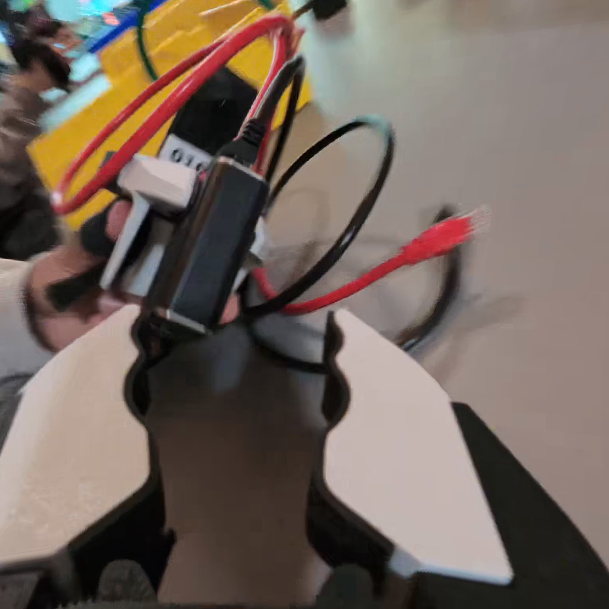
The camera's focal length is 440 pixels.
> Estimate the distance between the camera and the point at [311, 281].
roughly 251mm
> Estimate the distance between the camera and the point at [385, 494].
roughly 74mm
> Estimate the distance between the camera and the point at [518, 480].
roughly 80mm
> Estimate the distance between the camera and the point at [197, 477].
roughly 211mm
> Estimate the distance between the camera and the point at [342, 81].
roughly 499mm
